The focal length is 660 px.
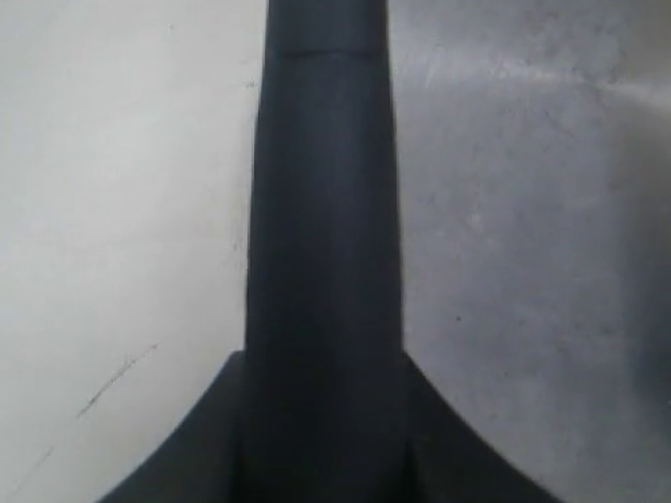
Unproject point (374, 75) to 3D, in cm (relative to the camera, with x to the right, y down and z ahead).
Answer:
(0.5, -2.2, 8.4)

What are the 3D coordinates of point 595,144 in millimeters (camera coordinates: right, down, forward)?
(53, -22, 136)

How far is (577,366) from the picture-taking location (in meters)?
0.128

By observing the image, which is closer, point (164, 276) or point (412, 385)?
point (412, 385)

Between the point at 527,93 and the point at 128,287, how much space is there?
7.02 inches

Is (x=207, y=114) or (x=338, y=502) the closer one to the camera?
(x=338, y=502)

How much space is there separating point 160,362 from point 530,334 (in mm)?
144

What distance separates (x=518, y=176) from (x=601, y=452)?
0.057m

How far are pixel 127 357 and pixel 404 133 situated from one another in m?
0.148

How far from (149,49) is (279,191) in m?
0.243

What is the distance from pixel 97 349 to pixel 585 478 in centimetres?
21.0

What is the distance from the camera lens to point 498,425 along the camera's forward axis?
134 mm

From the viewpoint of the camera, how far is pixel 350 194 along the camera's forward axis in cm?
7.9

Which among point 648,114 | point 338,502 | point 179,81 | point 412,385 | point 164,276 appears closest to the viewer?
point 338,502

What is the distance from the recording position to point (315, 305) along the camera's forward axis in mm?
77

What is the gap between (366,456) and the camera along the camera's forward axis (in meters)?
0.077

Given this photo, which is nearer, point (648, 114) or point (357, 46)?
point (357, 46)

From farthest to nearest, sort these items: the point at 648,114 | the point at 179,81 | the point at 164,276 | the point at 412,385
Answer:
1. the point at 179,81
2. the point at 164,276
3. the point at 648,114
4. the point at 412,385

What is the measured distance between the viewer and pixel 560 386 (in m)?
0.129

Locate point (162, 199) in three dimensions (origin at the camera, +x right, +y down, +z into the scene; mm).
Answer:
(-68, -20, 258)

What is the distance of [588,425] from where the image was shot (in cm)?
12.3

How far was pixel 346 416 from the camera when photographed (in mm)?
77

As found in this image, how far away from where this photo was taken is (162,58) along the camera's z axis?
0.928 ft
